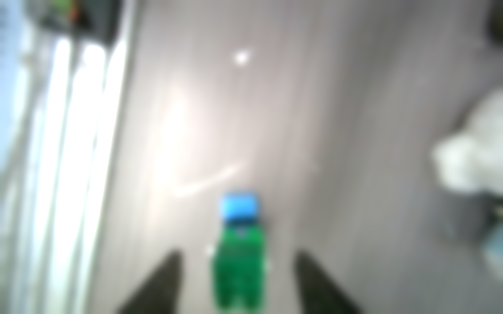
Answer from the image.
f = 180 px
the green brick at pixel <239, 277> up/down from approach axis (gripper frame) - Down by 2.3 cm.
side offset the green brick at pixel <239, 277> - Left by 0.2 cm.
